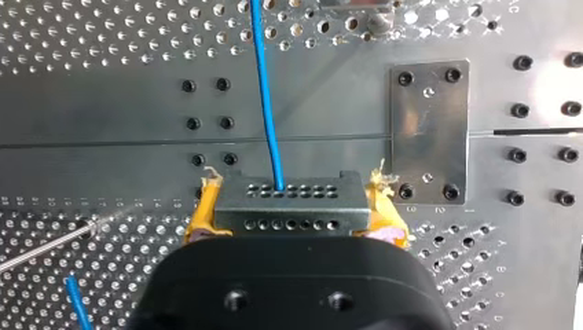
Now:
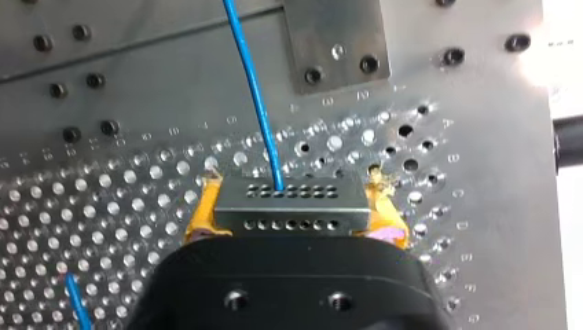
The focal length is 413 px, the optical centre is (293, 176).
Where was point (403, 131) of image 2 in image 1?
[466, 241]
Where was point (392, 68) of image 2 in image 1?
[467, 197]
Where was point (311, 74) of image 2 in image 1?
[404, 192]
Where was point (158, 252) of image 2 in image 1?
hidden
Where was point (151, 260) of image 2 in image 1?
hidden
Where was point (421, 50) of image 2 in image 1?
[491, 188]
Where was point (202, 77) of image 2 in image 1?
[316, 172]
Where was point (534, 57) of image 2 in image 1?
[576, 211]
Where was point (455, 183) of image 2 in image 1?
[498, 284]
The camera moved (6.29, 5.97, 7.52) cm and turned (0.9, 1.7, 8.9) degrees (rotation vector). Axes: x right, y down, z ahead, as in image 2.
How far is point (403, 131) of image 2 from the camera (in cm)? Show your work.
Same point in image 1: (466, 241)
Lens distortion: small
Without the rotation = (466, 241) rotated by (-0.9, -1.7, -8.9) degrees = (460, 220)
Shift in y = 220 - 131 = 89 px
Pixels from centre = 220 - 176 = 44 px
Depth = (focal length * move down - pixels from centre * move ahead) / shift = (413 * 5.97 - 44 * 7.52) / 89 = (2465.61 - 330.88) / 89 = 2134.73 / 89 = 24.0 cm
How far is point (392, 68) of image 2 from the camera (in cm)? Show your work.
Same point in image 1: (467, 197)
Lens distortion: small
Without the rotation = (467, 197) rotated by (-0.9, -1.7, -8.9) degrees = (454, 177)
Shift in y = 177 - 68 = 109 px
Pixels from centre = 177 - 176 = 1 px
Depth = (focal length * move down - pixels from centre * move ahead) / shift = (413 * 5.97 - 1 * 7.52) / 109 = (2465.61 - 7.52) / 109 = 2458.09 / 109 = 22.6 cm
